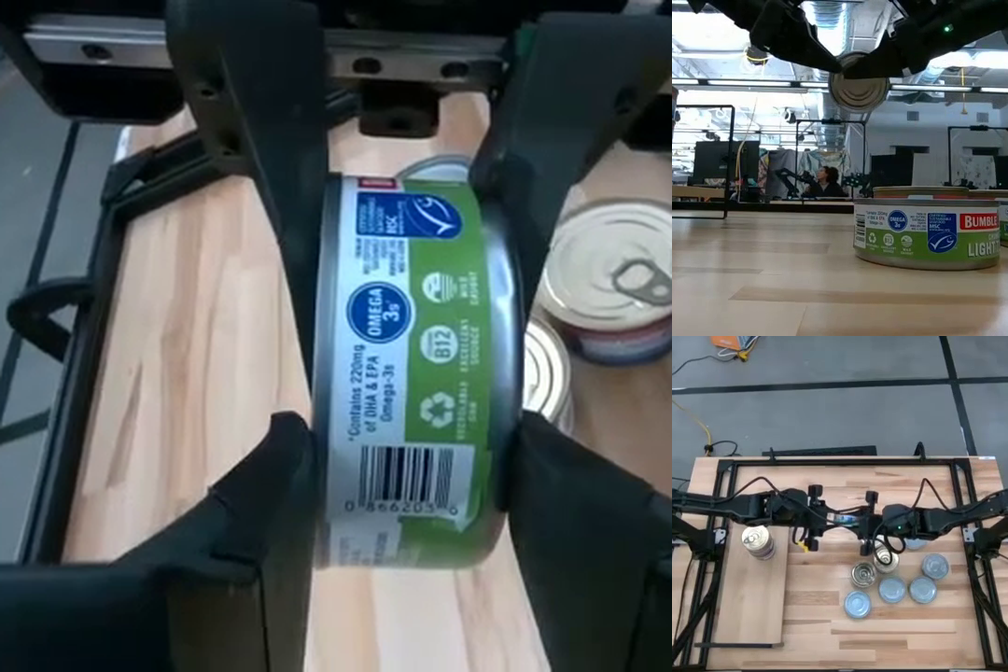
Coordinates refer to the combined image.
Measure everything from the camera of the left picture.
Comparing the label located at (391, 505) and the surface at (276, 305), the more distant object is the surface at (276, 305).
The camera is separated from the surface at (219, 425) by 16.6 inches.
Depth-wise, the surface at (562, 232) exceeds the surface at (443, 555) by 8.8 inches.
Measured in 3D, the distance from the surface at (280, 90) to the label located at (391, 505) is 3.2 inches.
